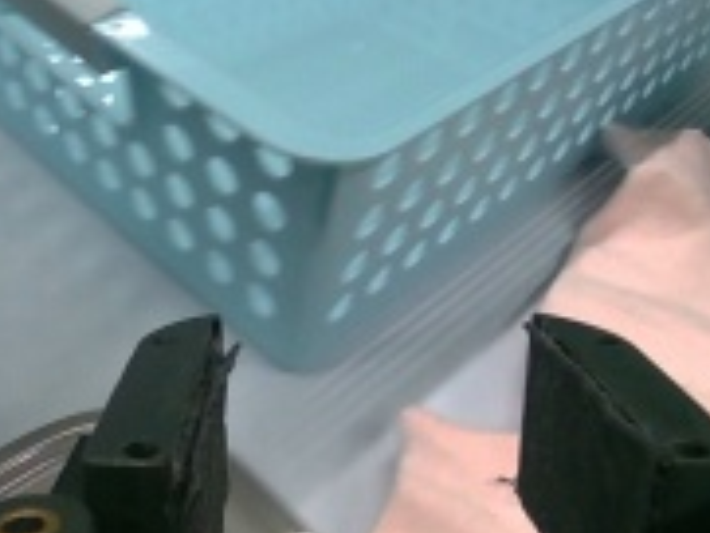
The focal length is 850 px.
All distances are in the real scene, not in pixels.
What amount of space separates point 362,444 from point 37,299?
96 millimetres

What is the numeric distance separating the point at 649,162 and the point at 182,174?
164 millimetres

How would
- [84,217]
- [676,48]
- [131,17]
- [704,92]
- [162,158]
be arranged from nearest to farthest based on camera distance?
[131,17]
[162,158]
[84,217]
[676,48]
[704,92]

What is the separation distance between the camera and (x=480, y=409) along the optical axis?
22.9 centimetres

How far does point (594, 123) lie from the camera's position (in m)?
0.289

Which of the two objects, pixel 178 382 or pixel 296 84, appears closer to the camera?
pixel 178 382

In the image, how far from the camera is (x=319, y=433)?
21.3 cm

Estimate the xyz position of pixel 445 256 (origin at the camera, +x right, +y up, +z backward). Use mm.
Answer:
(26, 2, -255)

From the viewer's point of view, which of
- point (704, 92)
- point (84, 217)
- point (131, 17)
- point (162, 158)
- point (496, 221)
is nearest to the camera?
point (131, 17)

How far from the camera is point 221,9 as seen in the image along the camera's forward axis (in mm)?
340

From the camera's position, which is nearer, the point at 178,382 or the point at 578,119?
the point at 178,382

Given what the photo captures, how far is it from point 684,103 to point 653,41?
3.35 inches

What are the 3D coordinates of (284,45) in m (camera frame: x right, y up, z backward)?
(-0.028, 0.084, -0.331)

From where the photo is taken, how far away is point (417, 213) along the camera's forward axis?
0.214 m

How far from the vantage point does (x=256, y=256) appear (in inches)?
7.96

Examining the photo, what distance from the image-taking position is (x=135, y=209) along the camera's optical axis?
23.2cm

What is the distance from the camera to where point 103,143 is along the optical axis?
22.4 centimetres

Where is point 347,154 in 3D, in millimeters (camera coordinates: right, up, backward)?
(-2, 21, -161)

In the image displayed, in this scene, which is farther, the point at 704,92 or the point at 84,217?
the point at 704,92

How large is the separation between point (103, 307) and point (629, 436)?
0.582 ft

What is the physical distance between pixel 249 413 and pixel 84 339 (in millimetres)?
48

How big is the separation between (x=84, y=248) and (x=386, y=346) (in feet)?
0.298

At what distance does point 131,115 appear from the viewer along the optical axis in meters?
0.203
